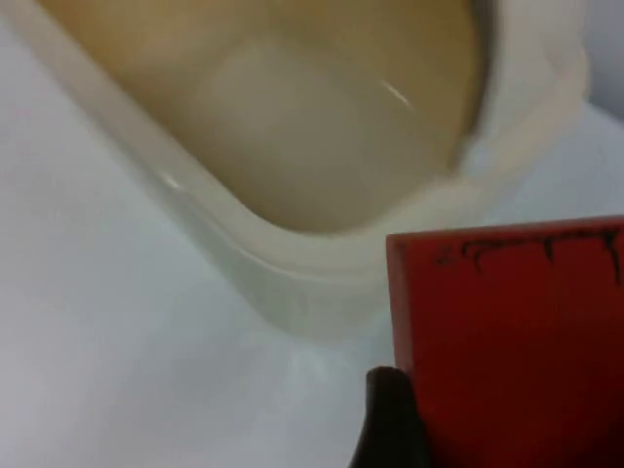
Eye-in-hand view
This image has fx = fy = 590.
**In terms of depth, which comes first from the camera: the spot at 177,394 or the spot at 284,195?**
spot at 177,394

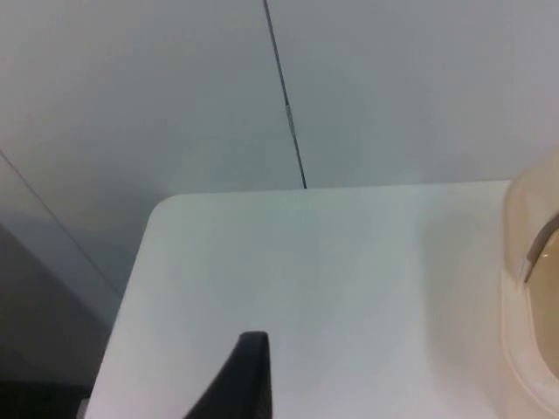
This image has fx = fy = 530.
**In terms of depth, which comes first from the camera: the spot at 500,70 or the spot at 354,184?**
spot at 500,70

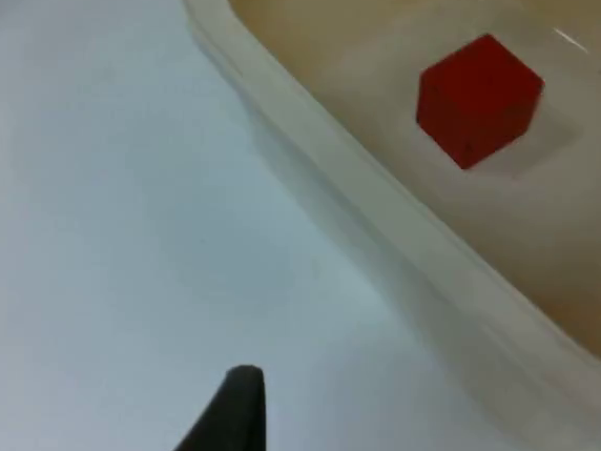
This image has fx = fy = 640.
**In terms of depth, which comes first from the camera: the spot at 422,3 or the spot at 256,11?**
spot at 256,11

